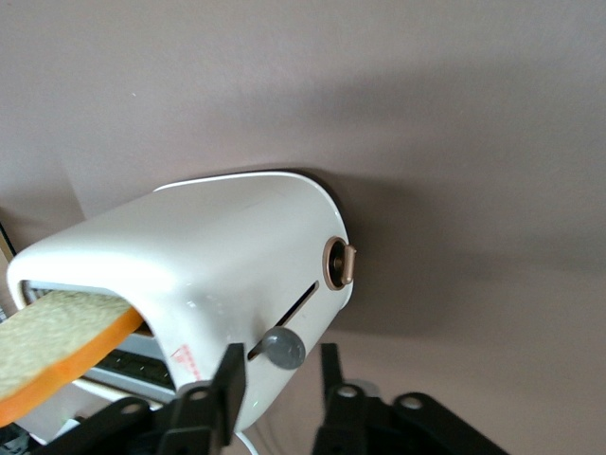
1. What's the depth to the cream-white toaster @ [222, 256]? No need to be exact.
~193 mm
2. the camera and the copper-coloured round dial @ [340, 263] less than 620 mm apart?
yes
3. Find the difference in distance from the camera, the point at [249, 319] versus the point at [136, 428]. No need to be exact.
~91 mm
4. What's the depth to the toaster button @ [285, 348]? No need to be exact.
~185 mm
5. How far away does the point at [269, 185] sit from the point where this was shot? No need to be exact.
~269 mm
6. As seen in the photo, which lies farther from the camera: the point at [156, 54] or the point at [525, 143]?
the point at [156, 54]
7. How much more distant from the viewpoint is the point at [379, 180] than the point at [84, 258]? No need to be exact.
~64 mm
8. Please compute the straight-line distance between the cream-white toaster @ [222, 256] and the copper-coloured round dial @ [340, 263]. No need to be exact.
~103 mm
